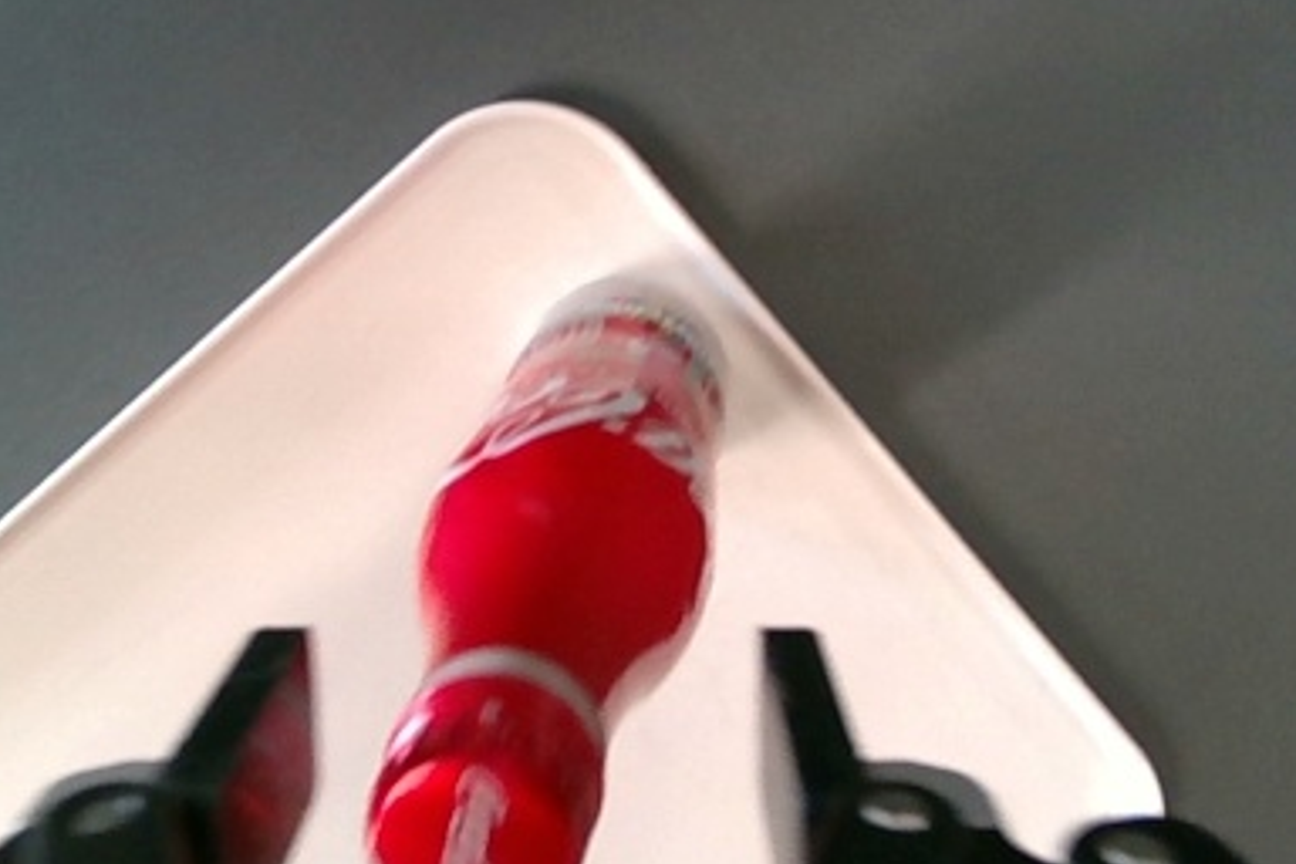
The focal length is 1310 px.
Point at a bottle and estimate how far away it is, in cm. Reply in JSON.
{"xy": [568, 565], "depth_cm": 18.8}
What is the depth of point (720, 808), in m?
0.342
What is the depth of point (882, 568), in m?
0.326
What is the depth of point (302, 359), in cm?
32.9
